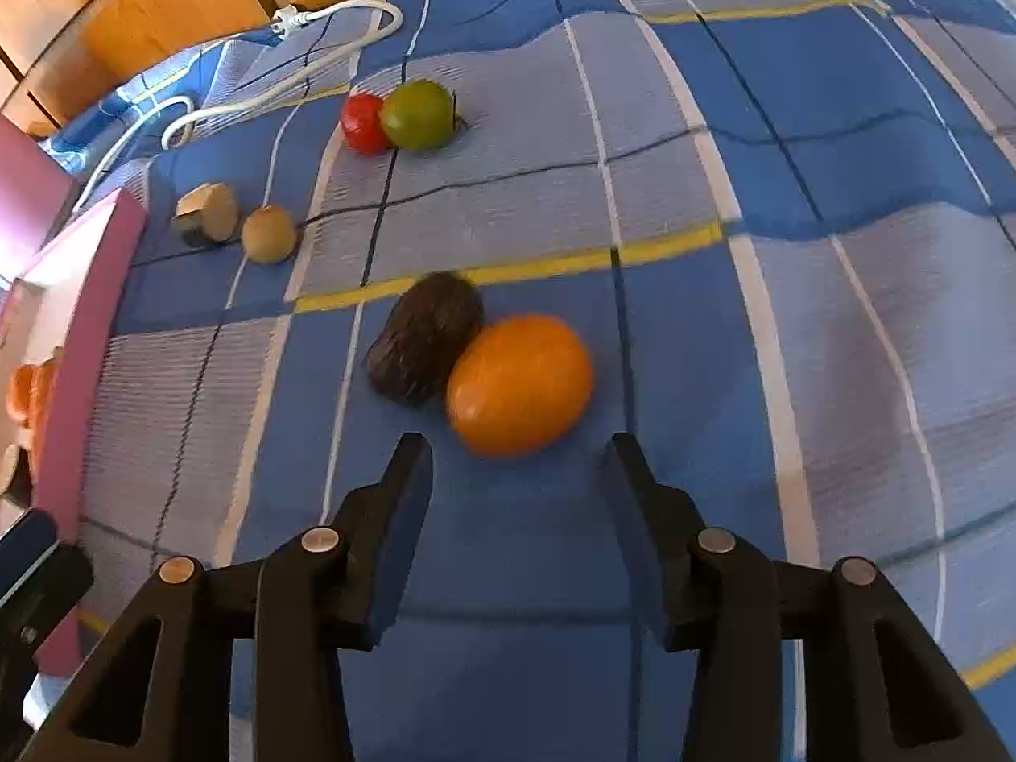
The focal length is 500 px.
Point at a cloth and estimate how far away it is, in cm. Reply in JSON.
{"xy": [851, 239], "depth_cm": 13.8}
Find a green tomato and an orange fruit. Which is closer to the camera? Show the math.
Green tomato: pixel (417, 115), depth ≈ 19.9 cm
Orange fruit: pixel (520, 384), depth ≈ 11.7 cm
Compare the depths: 11.7 < 19.9
Answer: orange fruit
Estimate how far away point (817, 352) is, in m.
0.122
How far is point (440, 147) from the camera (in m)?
0.212
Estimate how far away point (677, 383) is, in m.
0.132
